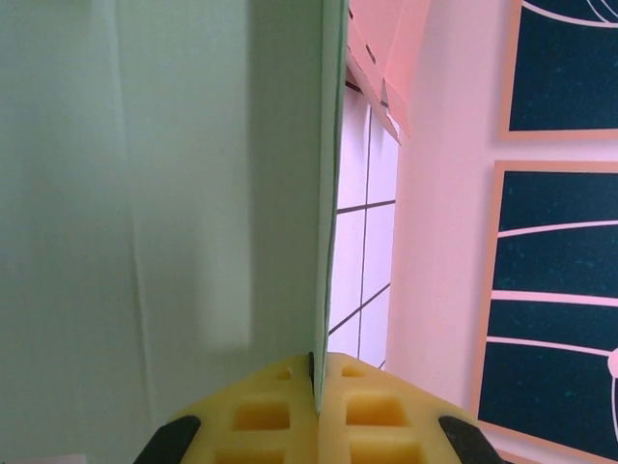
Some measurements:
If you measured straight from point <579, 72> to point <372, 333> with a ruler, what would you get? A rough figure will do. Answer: 0.34 m.
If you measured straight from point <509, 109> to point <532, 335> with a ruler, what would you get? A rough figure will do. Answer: 0.26 m.
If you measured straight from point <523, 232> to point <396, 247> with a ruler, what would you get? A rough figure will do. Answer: 0.14 m.
